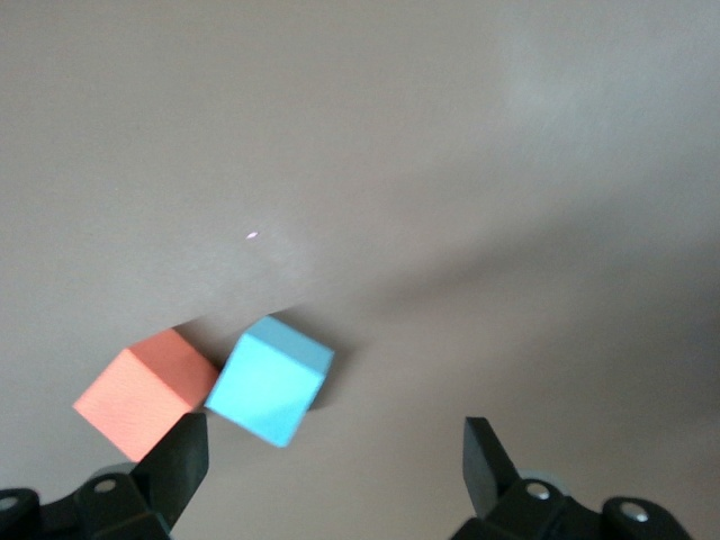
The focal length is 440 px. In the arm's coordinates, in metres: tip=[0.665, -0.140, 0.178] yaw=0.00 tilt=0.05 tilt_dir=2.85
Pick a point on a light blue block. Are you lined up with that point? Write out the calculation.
Light blue block: pixel (271, 379)
Spot straight below the gripper: (361, 336)
Offset right in the picture ≈ -0.058 m
Offset up in the picture ≈ -0.017 m
Picture right, in the arm's axes = (cos(yaw), sin(yaw)) = (cos(0.00), sin(0.00)) = (1.000, 0.000)
Picture up, in the arm's axes = (-sin(yaw), cos(yaw)) = (0.000, 1.000)
Move = offset right × picture right + offset up × picture up = -0.058 × (1.000, 0.000) + (-0.017) × (0.000, 1.000) = (-0.058, -0.017) m
New position = tip + move = (0.665, -0.140) + (-0.058, -0.017) = (0.607, -0.157) m
Distance to move = √((-0.058)² + (-0.017)²) = 0.060 m
Lined up (within 0.02 m)? 0.060 ≥ 0.02, so no
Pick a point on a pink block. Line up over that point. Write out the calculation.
Pink block: pixel (159, 379)
Spot straight below the gripper: (361, 336)
Offset right in the picture ≈ -0.135 m
Offset up in the picture ≈ -0.017 m
Picture right, in the arm's axes = (cos(yaw), sin(yaw)) = (cos(0.00), sin(0.00)) = (1.000, 0.000)
Picture up, in the arm's axes = (-sin(yaw), cos(yaw)) = (0.000, 1.000)
Move = offset right × picture right + offset up × picture up = -0.135 × (1.000, 0.000) + (-0.017) × (0.000, 1.000) = (-0.135, -0.017) m
New position = tip + move = (0.665, -0.140) + (-0.135, -0.017) = (0.530, -0.157) m
Distance to move = √((-0.135)² + (-0.017)²) = 0.136 m
Lined up before moving (within 0.02 m)? 0.136 ≥ 0.02, so no
